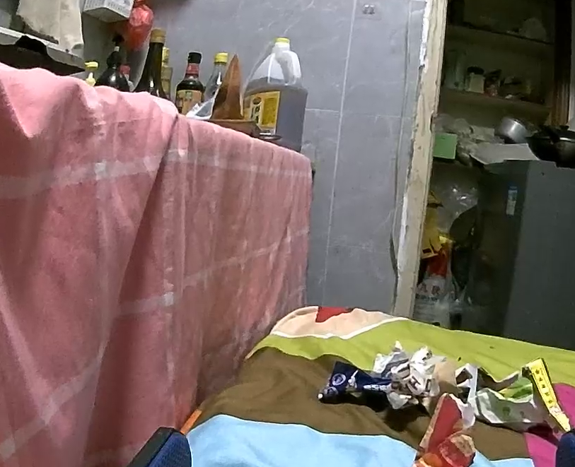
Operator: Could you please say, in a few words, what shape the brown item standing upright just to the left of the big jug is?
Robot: Tall and pointed, roughly triangular
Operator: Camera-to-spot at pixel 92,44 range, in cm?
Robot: 86.6 centimeters
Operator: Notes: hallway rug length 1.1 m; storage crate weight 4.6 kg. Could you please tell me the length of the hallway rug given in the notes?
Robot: The hallway rug is 1.1 m long.
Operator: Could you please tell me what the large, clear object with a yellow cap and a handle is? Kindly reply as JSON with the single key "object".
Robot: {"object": "plastic jug"}
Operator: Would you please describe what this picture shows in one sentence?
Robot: Crumpled wrappers lie on a colourful cloth in a cluttered room, beside a raised surface draped in pink checked fabric with bottles on top, with shelves visible in the background.
